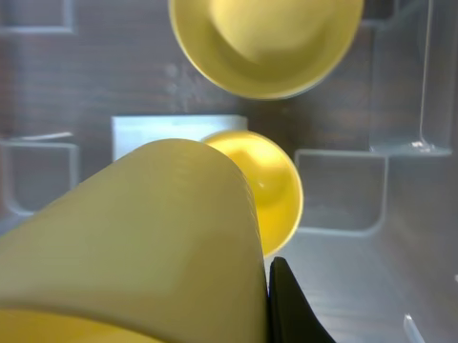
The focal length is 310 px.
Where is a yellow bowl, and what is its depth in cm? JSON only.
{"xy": [272, 75], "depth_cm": 23.4}
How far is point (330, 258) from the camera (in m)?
0.271
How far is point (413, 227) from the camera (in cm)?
26.0
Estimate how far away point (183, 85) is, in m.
0.268
